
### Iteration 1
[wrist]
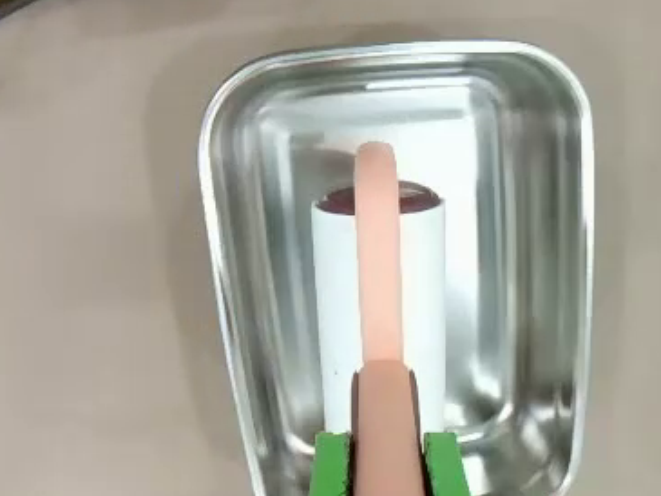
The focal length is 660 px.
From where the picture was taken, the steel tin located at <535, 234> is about 255 mm away.
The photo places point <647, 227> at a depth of 278 mm.
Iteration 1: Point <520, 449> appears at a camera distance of 273 mm.

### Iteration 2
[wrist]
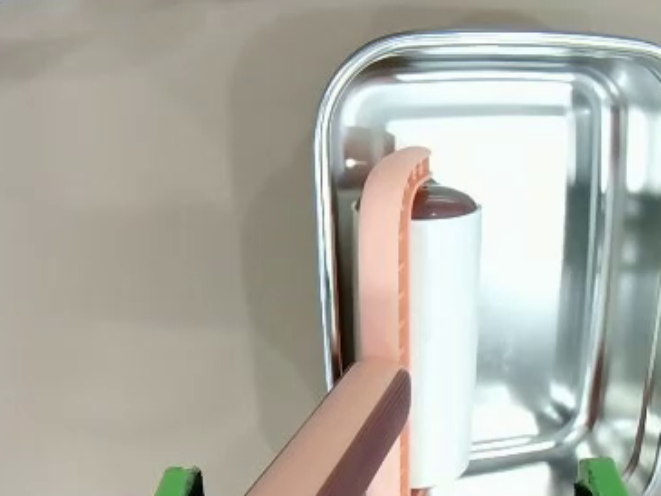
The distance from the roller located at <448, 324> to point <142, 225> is 118 mm.

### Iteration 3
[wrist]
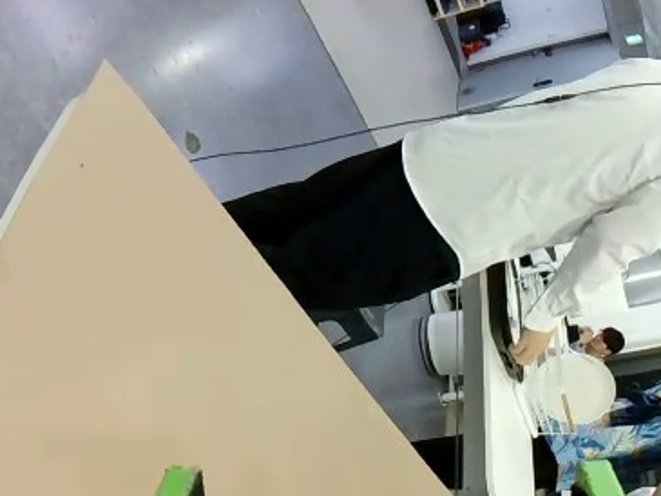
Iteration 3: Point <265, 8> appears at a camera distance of 2726 mm.
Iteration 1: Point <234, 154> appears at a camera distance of 237 mm.
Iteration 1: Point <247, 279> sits 237 mm from the camera.
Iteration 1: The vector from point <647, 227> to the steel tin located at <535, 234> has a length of 68 mm.
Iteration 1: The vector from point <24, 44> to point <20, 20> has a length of 10 mm.
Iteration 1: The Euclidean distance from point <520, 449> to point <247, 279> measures 142 mm.
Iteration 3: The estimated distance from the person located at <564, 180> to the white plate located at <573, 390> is 1037 mm.
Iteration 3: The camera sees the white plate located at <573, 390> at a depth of 1891 mm.
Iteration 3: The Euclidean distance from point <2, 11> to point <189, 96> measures 775 mm.
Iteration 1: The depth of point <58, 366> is 271 mm.
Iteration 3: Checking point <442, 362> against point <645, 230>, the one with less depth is point <645, 230>.
